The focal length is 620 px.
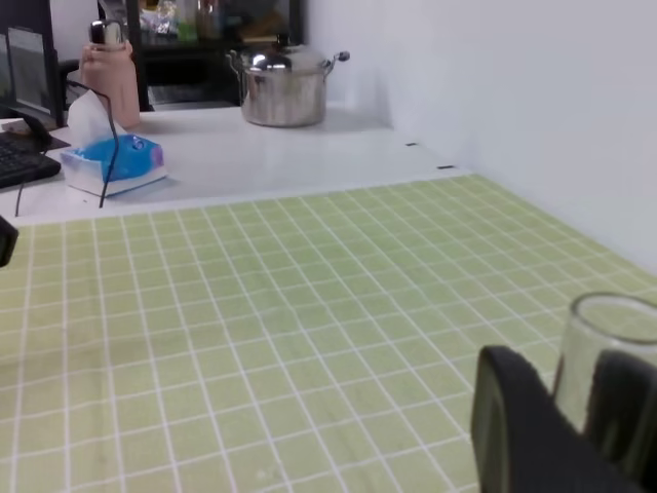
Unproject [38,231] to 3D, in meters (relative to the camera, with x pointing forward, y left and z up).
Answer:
(0.864, 0.383, 0.045)

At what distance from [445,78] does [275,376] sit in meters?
0.804

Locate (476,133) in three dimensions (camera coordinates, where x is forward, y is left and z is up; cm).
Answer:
(111.8, -28.4, 23.4)

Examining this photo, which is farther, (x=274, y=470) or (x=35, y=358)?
(x=35, y=358)

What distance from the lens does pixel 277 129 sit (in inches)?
54.16

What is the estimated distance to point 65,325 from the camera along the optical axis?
2.165ft

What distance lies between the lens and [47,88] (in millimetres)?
1043

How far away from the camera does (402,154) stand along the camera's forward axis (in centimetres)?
124.1

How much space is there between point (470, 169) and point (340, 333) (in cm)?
60.2

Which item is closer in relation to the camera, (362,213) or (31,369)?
(31,369)

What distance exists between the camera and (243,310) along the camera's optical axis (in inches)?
27.32

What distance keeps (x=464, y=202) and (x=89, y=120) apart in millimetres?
620

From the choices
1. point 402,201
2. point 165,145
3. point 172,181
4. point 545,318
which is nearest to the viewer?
point 545,318

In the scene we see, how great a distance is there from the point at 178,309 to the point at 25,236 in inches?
11.70

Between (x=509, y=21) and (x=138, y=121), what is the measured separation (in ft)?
2.677

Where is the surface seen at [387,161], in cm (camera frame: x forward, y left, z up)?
(120.0, -13.5, 19.7)

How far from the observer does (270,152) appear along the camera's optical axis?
1237mm

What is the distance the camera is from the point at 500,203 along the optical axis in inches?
39.36

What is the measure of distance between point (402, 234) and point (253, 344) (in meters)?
0.335

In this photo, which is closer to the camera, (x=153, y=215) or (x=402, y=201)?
(x=153, y=215)

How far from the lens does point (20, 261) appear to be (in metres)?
0.784

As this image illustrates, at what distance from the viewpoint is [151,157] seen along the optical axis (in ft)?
3.504

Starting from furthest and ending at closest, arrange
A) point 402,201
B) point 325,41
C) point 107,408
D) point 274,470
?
point 325,41 → point 402,201 → point 107,408 → point 274,470
